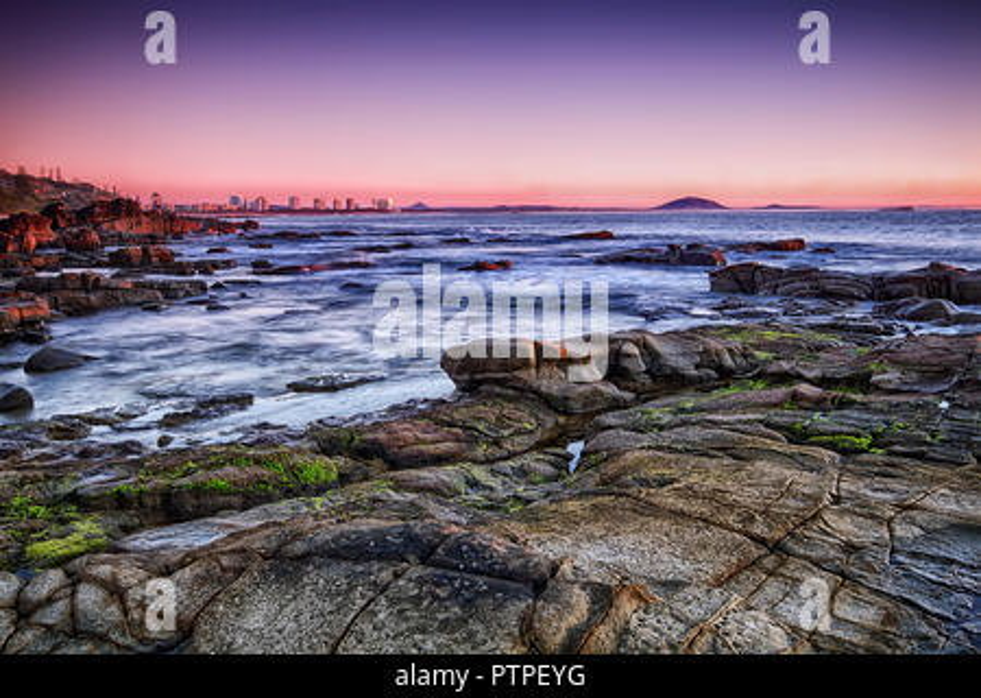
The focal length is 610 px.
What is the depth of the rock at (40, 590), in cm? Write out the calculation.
Edges: (17, 608), (64, 571)
True size ≈ 37.8 cm
Apparent size = √((64 - 17)² + (608 - 571)²) = 60 px
Depth = focal length × true size / apparent size = 610 × 37.8 / 60 = 384.3 cm
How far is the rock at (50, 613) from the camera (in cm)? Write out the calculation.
Edges: (28, 620), (72, 619)
True size ≈ 26.2 cm
Apparent size = √((72 - 28)² + (620 - 619)²) = 44 px
Depth = focal length × true size / apparent size = 610 × 26.2 / 44 = 363.2 cm
